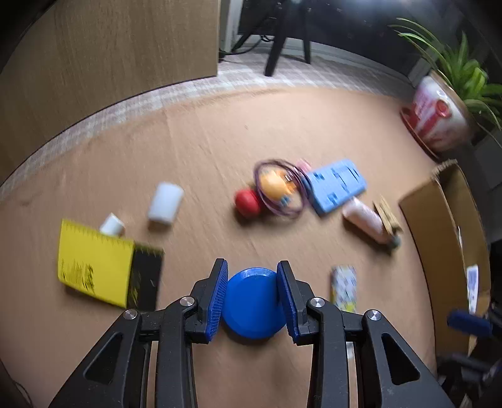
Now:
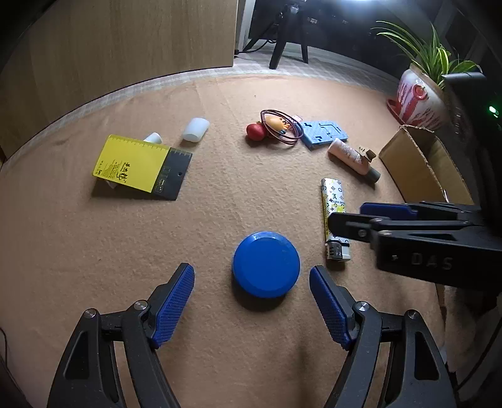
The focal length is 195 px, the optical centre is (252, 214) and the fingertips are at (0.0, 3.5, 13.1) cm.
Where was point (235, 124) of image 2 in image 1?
[218, 185]
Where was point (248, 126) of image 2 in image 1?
[236, 194]
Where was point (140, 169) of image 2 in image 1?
[105, 276]
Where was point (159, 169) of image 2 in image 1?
[128, 276]
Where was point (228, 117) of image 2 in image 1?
[209, 172]
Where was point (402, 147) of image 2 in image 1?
[429, 201]
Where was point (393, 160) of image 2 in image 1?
[416, 214]
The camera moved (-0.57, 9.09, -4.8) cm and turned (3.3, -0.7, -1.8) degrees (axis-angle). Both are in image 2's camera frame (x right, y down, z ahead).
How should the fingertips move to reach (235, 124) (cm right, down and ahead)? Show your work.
In image 1: (218, 185)
Lens distortion: too large to triangulate
Depth: about 21.2 cm
Right of the camera: about -2.0 cm
Down from the camera: about -10.6 cm
From the fingertips = (right, down, depth) - fingertips = (-2.0, -10.6, 21.2) - (0.0, 3.5, 13.1) = (-2.0, -14.1, 8.1) cm
Between the fingers? no
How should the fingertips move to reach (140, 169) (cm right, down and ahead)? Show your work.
In image 1: (105, 276)
Lens distortion: too large to triangulate
Depth: about 15.6 cm
Right of the camera: about -10.4 cm
Down from the camera: about -4.2 cm
From the fingertips = (right, down, depth) - fingertips = (-10.4, -4.2, 15.6) - (0.0, 3.5, 13.1) = (-10.4, -7.7, 2.5) cm
Between the fingers? no
